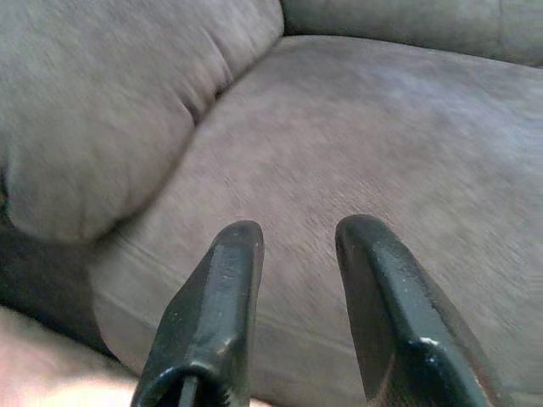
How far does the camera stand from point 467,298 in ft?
0.693

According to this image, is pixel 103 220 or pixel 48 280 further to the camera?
pixel 48 280

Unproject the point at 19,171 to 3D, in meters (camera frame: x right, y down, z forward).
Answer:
(-0.120, -0.012, 0.163)

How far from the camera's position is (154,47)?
0.794 ft

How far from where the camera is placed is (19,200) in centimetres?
16.8

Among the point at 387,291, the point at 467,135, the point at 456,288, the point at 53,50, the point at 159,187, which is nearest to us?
the point at 387,291

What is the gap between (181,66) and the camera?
26.4 centimetres

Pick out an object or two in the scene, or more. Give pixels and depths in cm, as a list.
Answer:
- seat cushion [356, 144]: 27.4 cm
- pillow [51, 373]: 28.8 cm

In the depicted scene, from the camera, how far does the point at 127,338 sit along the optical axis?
0.824 feet

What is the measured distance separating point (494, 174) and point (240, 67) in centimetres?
26.9

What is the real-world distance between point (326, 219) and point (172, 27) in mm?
190

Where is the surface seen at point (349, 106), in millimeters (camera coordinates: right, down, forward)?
(71, -83, 313)

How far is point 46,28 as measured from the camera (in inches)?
7.17

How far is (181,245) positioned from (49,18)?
14.9 centimetres

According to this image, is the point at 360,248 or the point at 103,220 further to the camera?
the point at 103,220

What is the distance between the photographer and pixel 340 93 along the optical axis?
33.2 cm

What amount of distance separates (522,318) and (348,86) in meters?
0.242

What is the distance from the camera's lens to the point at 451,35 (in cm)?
52.6
